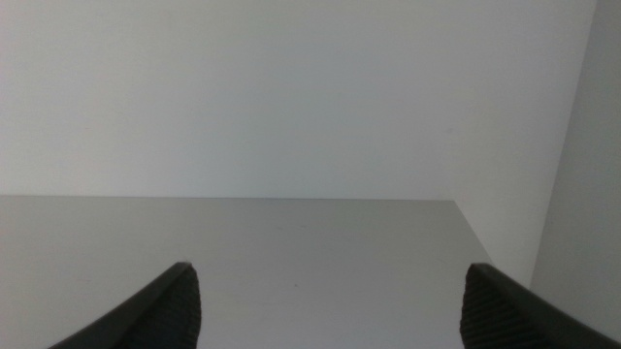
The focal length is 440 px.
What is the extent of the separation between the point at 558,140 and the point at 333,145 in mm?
330

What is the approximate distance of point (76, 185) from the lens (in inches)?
27.19

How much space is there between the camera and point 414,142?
652mm

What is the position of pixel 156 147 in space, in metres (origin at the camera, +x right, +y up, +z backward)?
(-0.232, 0.038, -0.665)

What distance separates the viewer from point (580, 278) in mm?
593

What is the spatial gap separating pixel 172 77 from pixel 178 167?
0.456 ft

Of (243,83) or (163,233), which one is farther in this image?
(243,83)

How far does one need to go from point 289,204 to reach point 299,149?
0.085 metres

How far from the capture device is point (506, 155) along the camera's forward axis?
660 millimetres

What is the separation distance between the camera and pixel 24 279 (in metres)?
0.468

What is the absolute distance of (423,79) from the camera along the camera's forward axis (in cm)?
61.4

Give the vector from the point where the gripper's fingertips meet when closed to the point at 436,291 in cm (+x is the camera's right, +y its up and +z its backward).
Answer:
(12.8, -9.5, -35.2)

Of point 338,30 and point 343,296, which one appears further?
point 338,30

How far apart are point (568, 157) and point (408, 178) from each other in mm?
222

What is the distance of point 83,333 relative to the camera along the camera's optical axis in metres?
0.080

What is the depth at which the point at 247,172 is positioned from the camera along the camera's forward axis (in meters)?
0.680

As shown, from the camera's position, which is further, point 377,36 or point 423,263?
point 377,36

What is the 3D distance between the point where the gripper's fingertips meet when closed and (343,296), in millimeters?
353

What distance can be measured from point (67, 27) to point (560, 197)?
731 millimetres

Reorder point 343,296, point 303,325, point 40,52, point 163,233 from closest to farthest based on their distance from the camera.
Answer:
point 303,325
point 343,296
point 163,233
point 40,52

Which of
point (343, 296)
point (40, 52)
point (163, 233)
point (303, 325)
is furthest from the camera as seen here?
point (40, 52)

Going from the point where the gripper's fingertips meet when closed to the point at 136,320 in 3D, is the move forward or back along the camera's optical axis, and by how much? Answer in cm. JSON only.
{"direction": "back", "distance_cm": 3.4}

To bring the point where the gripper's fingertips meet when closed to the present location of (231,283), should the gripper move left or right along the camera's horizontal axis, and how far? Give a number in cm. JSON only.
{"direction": "left", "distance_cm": 9.2}

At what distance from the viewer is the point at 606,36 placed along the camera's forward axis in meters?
0.547

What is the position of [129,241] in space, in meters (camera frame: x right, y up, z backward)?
(-0.222, -0.085, -0.542)

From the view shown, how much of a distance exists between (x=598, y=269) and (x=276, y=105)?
0.476m

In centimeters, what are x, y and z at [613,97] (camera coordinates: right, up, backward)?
(36.9, 9.2, -53.5)
